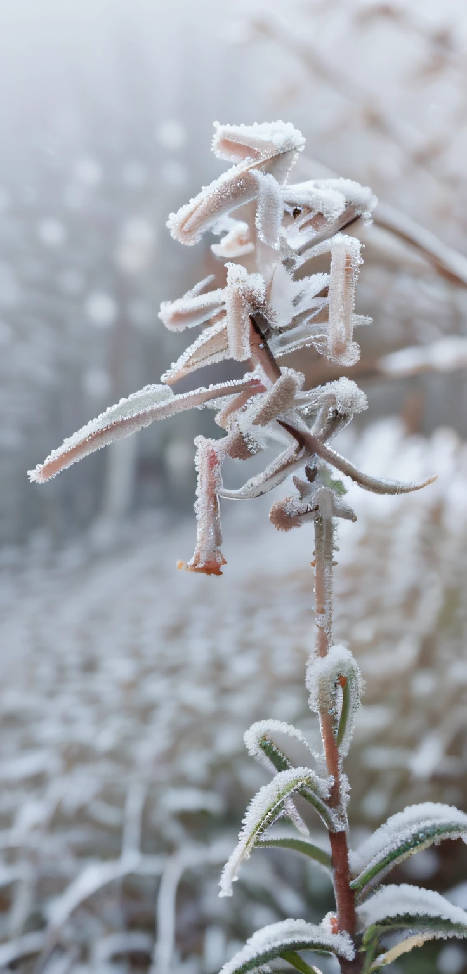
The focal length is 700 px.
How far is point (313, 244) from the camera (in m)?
0.157
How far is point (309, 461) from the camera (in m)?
0.153
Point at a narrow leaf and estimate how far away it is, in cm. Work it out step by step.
Pixel: (130, 422)
Edge pixels: (28, 470), (256, 379)
Size in pixels = √((256 - 28)² + (470 - 379)²) = 245 px
True size ≈ 5.3 cm
Distance from the camera = focal length × true size / size in pixels = 700 × 5.3 / 245 = 15.1 cm
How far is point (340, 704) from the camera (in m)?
0.167
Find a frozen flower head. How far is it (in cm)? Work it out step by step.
Pixel: (259, 336)
Edge pixels: (216, 574), (290, 125)
Size in pixels = √((290 - 216)² + (574 - 125)²) = 455 px
True size ≈ 9.9 cm
Distance from the camera = focal length × true size / size in pixels = 700 × 9.9 / 455 = 15.2 cm
